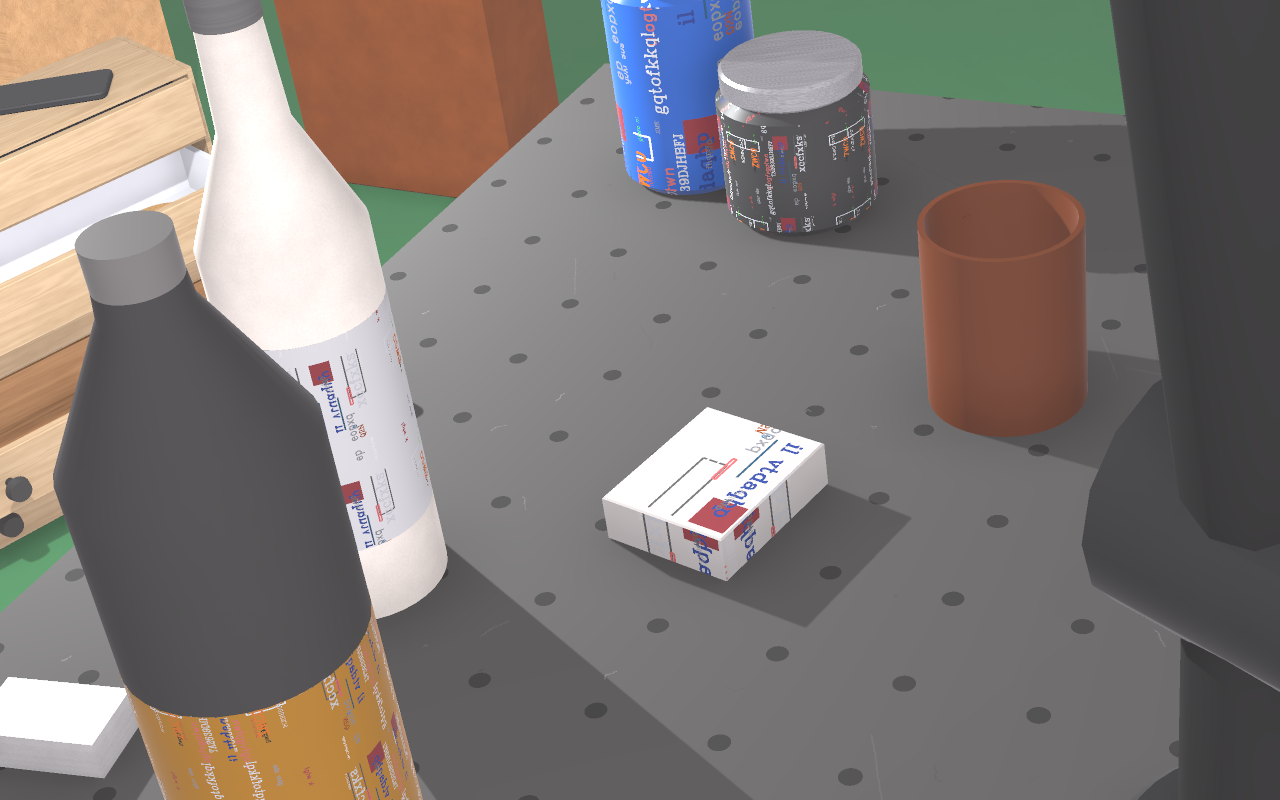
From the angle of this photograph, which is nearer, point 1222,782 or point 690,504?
point 1222,782

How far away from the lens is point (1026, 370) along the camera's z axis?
990 mm

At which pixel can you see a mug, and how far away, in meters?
[1004,307], 0.971 meters

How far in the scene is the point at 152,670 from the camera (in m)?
0.671

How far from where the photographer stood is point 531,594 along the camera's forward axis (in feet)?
3.143

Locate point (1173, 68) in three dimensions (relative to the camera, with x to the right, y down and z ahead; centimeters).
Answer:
(13.1, -8.2, 51.0)

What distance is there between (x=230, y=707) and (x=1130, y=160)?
73.6 cm

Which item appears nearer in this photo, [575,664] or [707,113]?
[575,664]

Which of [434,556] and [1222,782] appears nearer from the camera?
[1222,782]

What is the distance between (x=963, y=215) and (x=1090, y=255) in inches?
5.74

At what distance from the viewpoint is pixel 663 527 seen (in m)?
0.954

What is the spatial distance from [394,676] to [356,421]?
116 millimetres

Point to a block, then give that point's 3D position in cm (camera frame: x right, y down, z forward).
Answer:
[63,726], at (-24.8, 14.1, 89.3)

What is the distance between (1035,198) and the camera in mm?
1017

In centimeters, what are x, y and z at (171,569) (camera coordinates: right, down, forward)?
(-14.5, 5.2, 64.2)

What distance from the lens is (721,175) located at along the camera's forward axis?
1.251 meters

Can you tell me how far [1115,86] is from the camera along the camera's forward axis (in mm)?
2887

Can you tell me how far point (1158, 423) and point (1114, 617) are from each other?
0.268 m

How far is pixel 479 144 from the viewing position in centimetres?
278.7
